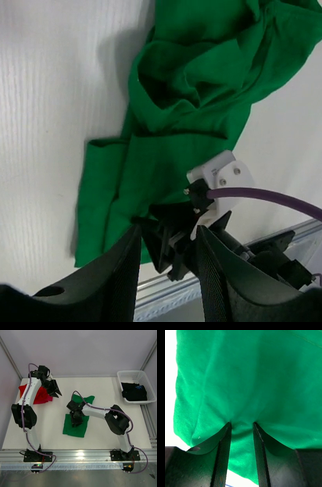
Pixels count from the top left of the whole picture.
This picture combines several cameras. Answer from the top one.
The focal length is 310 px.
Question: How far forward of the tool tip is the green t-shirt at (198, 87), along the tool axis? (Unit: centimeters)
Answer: 19.8 cm in the pointing direction.

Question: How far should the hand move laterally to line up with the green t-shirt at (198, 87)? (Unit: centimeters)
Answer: It's 2.9 cm to the right.

